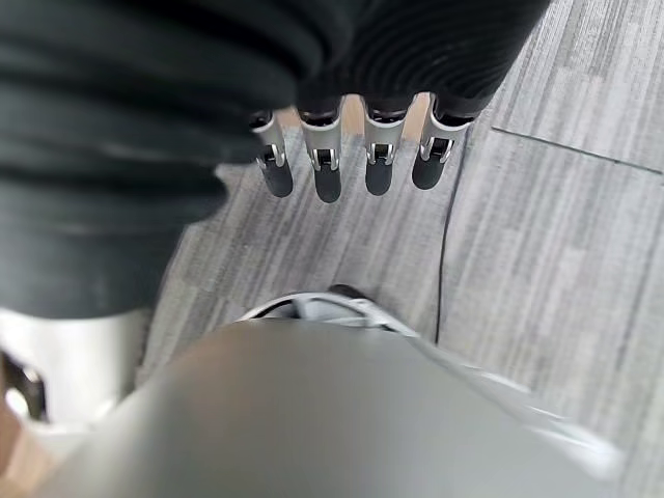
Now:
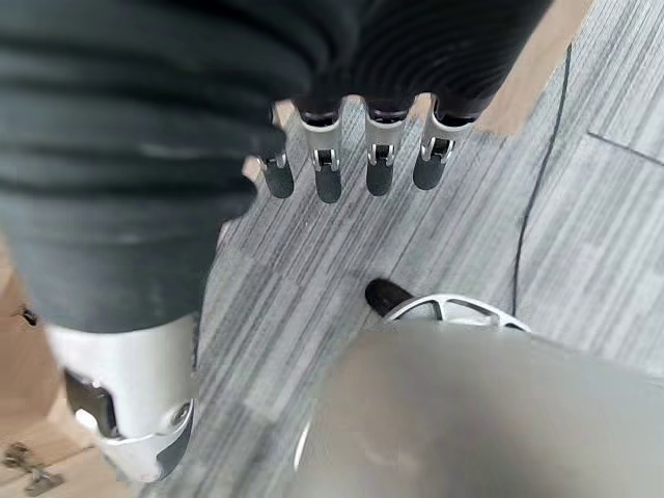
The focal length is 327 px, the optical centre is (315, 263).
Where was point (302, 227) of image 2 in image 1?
[242, 250]
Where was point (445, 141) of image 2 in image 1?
on the gripper
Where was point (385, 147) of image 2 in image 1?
on the gripper
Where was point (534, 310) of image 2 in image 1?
[469, 298]
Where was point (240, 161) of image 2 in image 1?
on the gripper
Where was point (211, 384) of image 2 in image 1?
hidden
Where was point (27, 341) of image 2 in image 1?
out of view
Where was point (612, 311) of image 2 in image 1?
[540, 290]
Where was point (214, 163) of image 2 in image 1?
on the gripper
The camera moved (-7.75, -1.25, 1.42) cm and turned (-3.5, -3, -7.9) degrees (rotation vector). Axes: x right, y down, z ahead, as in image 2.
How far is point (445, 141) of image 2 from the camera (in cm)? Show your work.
In image 1: it moves with the camera, so can't triangulate
Depth by eye ≈ 13.8 cm
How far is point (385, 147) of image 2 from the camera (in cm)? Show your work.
In image 1: it moves with the camera, so can't triangulate
Depth by eye ≈ 14.9 cm
